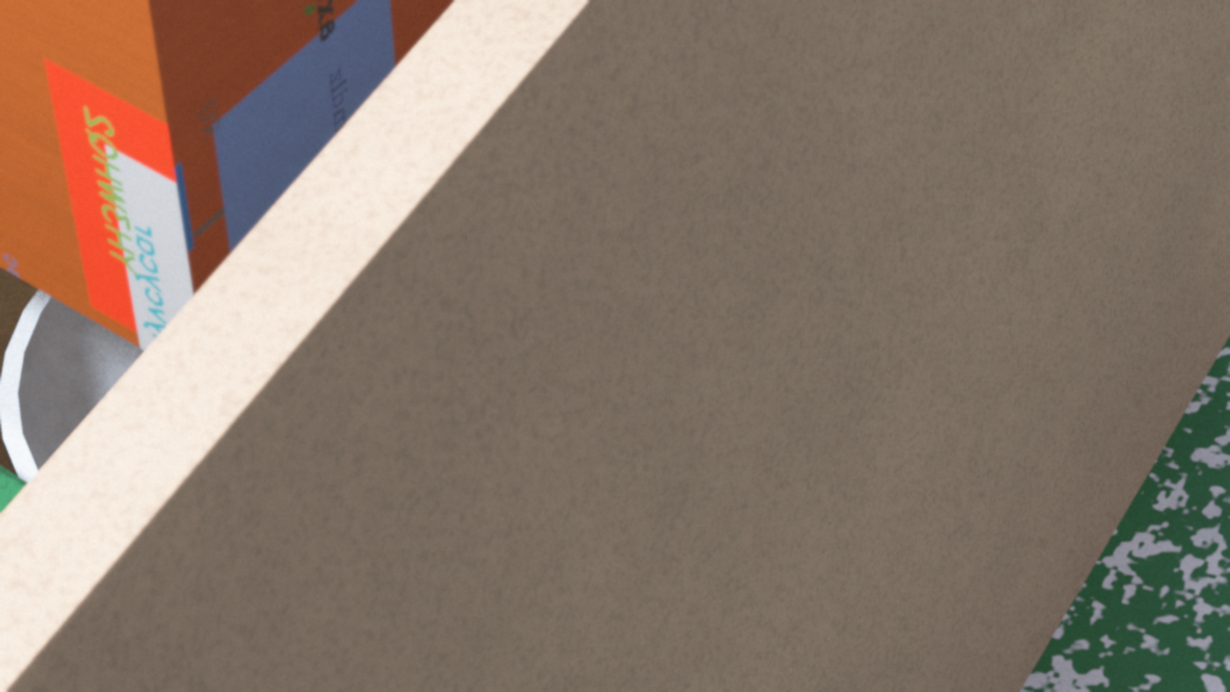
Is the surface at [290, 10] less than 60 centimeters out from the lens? yes
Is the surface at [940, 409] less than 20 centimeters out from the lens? no
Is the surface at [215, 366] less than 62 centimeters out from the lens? yes
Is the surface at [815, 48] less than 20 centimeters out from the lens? no
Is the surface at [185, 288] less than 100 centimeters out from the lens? yes
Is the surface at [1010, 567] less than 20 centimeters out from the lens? no
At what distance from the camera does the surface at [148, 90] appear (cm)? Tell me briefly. It's about 36.6 centimeters away.
